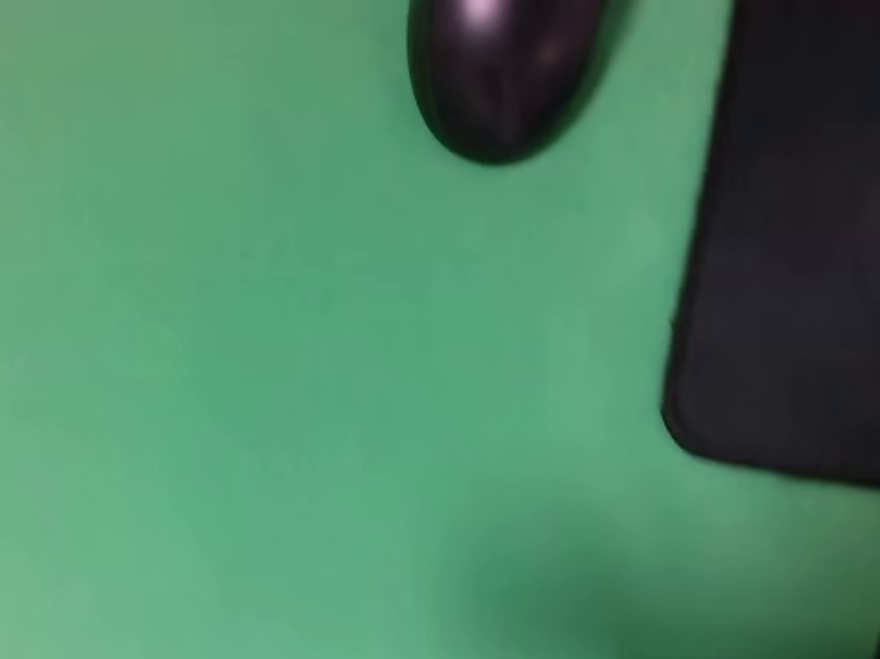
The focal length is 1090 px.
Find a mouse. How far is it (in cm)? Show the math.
Pixel: (500, 67)
Endpoints: (412, 81), (586, 81)
Span in pixels = 586 - 412 = 174 px
True span ~ 4.9 cm
Distance = focal length * true span / span in pixels = 1090 * 4.9 / 174 = 30.7 cm
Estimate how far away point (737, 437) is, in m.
0.328
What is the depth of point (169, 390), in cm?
32.6
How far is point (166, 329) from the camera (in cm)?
32.5
